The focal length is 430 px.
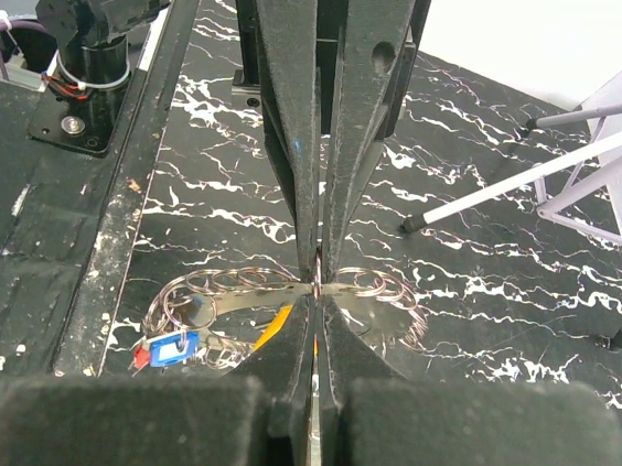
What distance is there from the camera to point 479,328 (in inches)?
19.64

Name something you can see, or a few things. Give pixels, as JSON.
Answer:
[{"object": "blue key", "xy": [172, 348]}, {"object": "keyring", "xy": [318, 274]}]

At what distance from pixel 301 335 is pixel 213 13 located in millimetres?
569

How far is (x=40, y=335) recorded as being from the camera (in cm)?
34.6

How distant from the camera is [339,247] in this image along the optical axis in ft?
0.508

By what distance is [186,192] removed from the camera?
44.2 cm

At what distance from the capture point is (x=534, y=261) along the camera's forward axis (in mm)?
582

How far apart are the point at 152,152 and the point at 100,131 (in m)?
0.051

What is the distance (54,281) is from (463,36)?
698 millimetres

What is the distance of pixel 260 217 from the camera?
0.460 meters

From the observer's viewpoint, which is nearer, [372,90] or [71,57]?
[372,90]

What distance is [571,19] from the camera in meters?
0.684

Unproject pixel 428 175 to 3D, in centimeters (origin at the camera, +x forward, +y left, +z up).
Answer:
(57.8, -15.7, 7.6)

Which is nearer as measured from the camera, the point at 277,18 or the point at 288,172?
the point at 277,18

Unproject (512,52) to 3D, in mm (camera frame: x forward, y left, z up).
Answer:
(743, -348, 312)

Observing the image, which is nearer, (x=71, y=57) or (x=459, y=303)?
(x=71, y=57)

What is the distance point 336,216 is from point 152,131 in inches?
14.70

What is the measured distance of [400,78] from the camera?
0.177 m
